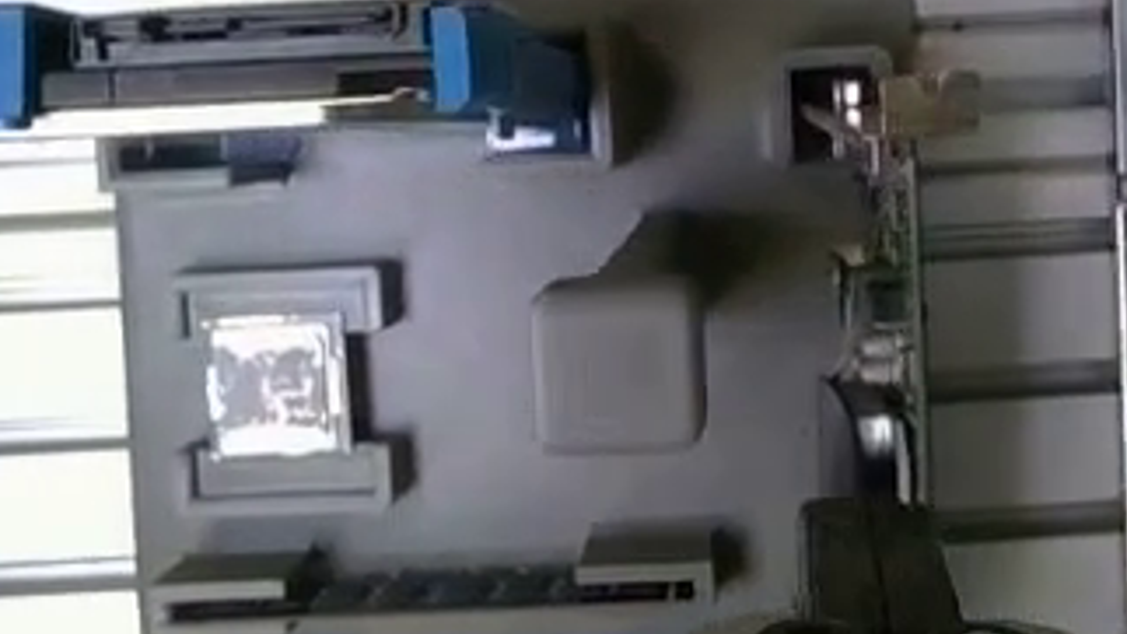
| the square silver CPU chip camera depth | 14.2 inches. |
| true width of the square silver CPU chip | 1.4 inches. |
